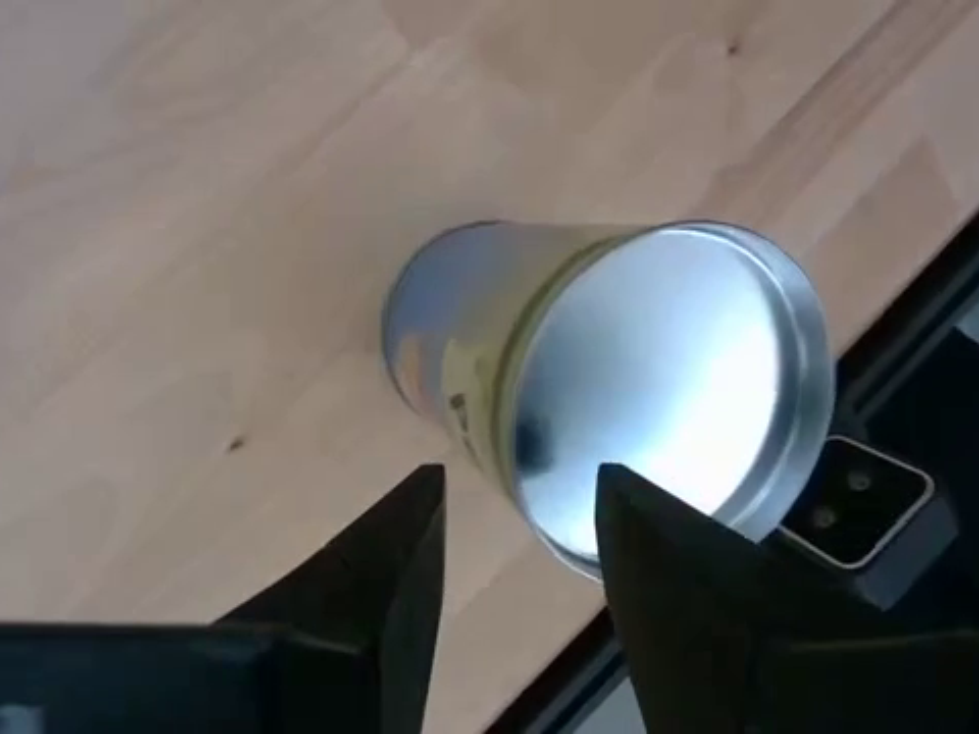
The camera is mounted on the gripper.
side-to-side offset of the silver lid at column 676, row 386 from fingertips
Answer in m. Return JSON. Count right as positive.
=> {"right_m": 0.036}
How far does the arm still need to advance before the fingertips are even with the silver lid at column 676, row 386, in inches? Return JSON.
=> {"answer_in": 1.3}
